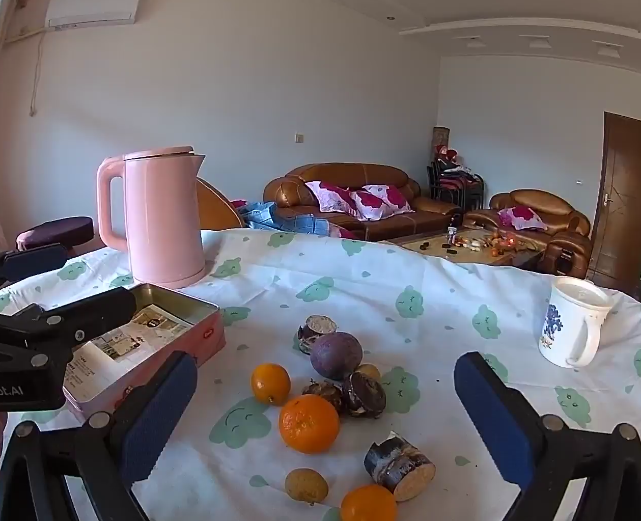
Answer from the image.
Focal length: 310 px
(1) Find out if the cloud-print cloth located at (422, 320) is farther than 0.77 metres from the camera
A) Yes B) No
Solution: B)
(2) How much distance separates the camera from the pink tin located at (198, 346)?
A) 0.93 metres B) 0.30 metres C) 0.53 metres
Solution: B)
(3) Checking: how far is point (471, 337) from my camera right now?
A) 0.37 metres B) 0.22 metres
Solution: A)
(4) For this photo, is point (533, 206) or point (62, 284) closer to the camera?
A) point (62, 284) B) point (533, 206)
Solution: A)
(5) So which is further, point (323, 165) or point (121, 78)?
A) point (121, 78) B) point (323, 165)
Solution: B)
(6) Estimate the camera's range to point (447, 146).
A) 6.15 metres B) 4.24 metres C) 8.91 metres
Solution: B)
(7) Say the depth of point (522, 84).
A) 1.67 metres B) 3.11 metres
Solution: B)
